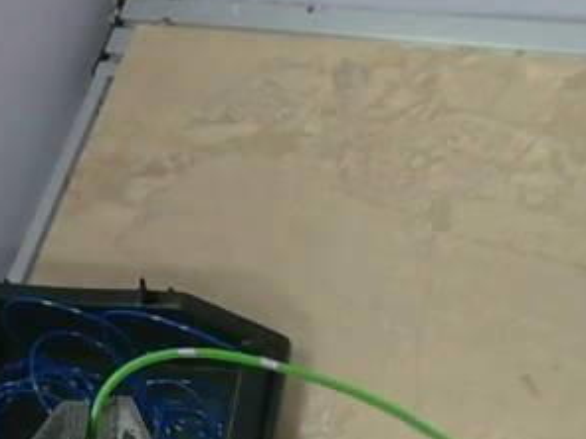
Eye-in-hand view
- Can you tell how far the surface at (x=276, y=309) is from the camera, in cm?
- About 46.1 cm.
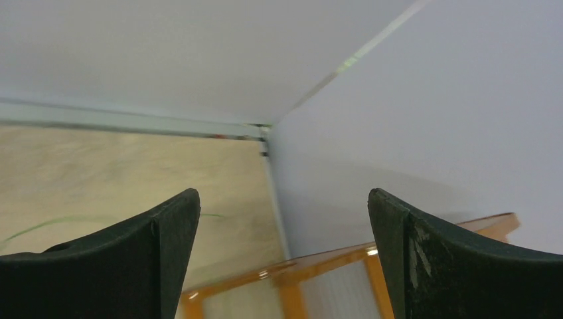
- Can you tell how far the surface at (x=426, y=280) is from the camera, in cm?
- About 8.9 cm.
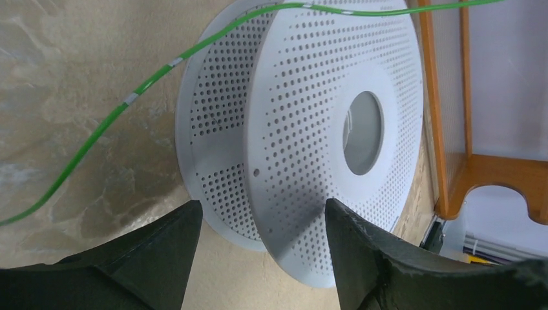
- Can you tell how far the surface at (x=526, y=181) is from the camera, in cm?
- About 50.4 cm.
